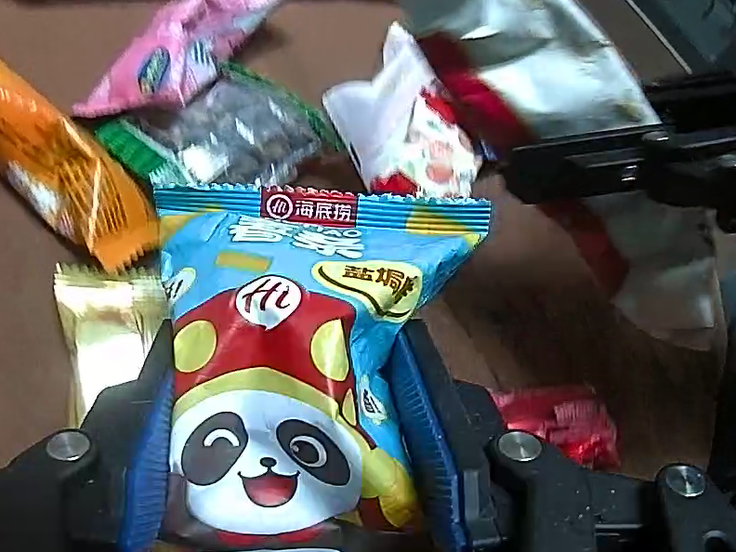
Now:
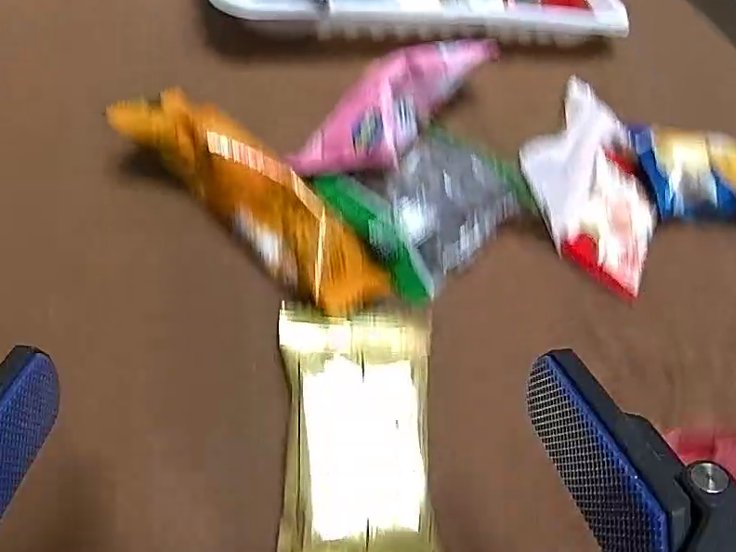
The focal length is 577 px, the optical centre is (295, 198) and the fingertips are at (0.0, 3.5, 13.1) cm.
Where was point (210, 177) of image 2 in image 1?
out of view
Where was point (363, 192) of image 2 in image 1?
[150, 138]
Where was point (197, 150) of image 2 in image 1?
out of view
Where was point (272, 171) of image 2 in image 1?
[45, 119]
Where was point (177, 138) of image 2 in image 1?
out of view
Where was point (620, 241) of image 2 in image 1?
[440, 184]
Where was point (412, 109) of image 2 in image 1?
[208, 48]
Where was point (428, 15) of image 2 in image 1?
out of view
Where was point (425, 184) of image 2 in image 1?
[215, 127]
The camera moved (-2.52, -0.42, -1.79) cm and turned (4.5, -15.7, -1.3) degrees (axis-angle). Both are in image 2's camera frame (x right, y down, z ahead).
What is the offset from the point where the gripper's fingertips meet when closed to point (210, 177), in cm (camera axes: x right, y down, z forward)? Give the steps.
Match in image 1: out of view, so can't triangulate
Depth ≈ 24.9 cm
Right of the camera = (x − centre x) × depth ÷ focal length = (210 − 295) × 24.9 ÷ 577 = -3.7 cm
Down from the camera = (y − centre y) × depth ÷ focal length = (177 − 198) × 24.9 ÷ 577 = -0.9 cm
Offset = (right, down, depth) − fingertips = (-3.7, -0.9, 24.9) − (0.0, 3.5, 13.1) = (-3.7, -4.4, 11.8) cm
Between the fingers? no
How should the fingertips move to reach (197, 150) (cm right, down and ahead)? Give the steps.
Match in image 1: out of view, so can't triangulate
Depth ≈ 24.8 cm
Right of the camera = (x − centre x) × depth ÷ focal length = (197 − 295) × 24.8 ÷ 577 = -4.2 cm
Down from the camera = (y − centre y) × depth ÷ focal length = (150 − 198) × 24.8 ÷ 577 = -2.1 cm
Offset = (right, down, depth) − fingertips = (-4.2, -2.1, 24.8) − (0.0, 3.5, 13.1) = (-4.2, -5.6, 11.7) cm
Between the fingers? no
